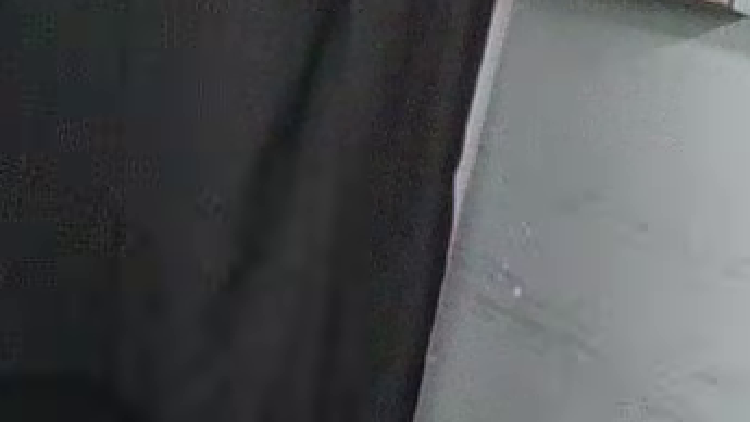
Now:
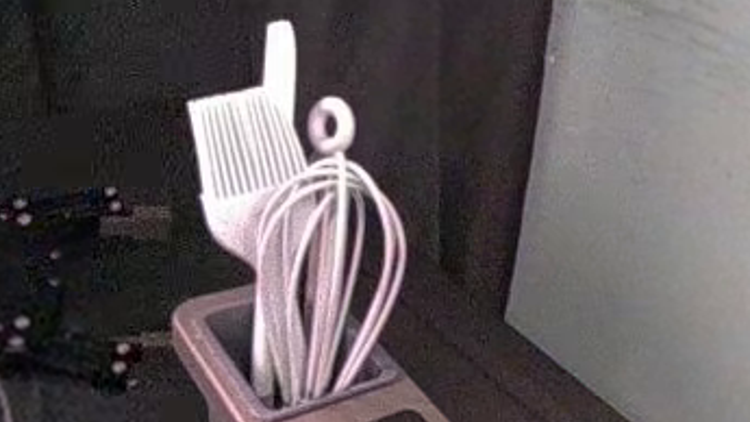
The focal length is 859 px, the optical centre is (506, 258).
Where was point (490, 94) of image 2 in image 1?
[366, 390]
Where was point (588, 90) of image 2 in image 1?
[467, 393]
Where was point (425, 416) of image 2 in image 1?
out of view
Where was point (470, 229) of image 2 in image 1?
out of view
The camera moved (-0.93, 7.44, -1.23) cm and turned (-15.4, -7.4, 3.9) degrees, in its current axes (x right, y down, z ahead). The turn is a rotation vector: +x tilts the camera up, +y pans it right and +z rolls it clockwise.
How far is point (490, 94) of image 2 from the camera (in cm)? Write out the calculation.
In image 1: (366, 390)
Lens distortion: small
Corrected for the turn = (366, 390) rotated by (15.4, 7.4, -3.9) degrees = (480, 163)
Shift in y = 163 - 94 = 69 px
Pixels from centre = 163 - 258 = -95 px
Depth = (focal length * move down - pixels from centre * move ahead) / shift = (859 * 7.44 - (-95) * (-1.23)) / 69 = (6390.96 - 116.85) / 69 = 6274.11 / 69 = 90.9 cm
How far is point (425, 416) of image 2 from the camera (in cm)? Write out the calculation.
In image 1: out of view, so can't triangulate
Depth: about 28.1 cm
